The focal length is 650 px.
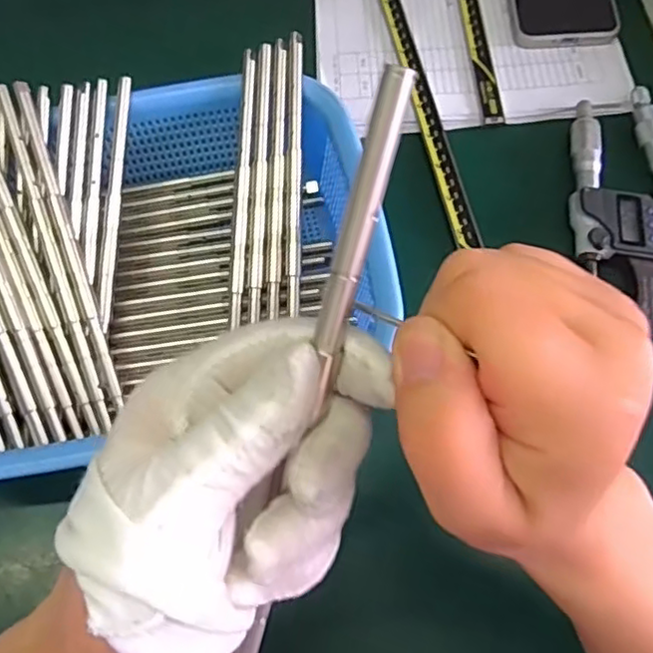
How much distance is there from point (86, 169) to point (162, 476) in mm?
268

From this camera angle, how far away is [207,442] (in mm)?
165

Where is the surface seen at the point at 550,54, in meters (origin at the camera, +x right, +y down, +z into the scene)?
(0.161, -0.197, 0.462)

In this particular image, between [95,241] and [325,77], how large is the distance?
20.9 cm

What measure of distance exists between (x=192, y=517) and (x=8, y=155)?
0.297 metres

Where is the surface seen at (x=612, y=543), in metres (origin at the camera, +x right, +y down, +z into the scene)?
(0.085, 0.064, 0.206)

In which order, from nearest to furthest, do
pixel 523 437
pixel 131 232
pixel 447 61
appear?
pixel 523 437
pixel 131 232
pixel 447 61

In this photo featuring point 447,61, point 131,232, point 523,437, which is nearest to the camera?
point 523,437

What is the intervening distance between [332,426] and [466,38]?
38.5 centimetres

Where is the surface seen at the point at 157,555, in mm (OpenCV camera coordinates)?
(-40, 53, 157)

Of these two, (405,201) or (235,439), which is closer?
(235,439)

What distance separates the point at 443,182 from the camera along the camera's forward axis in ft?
1.394

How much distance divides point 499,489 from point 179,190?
331mm

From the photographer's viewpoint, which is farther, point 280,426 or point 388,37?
point 388,37

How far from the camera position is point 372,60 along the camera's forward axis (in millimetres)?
463

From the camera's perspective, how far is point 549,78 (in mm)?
453

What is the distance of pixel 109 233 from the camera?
14.58 inches

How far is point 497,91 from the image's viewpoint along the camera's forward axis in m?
0.449

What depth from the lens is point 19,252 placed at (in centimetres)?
36.1

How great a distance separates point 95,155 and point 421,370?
0.950 ft

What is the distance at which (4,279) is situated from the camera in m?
0.354

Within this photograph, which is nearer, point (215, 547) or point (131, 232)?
point (215, 547)

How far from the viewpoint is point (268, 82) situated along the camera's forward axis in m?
0.374
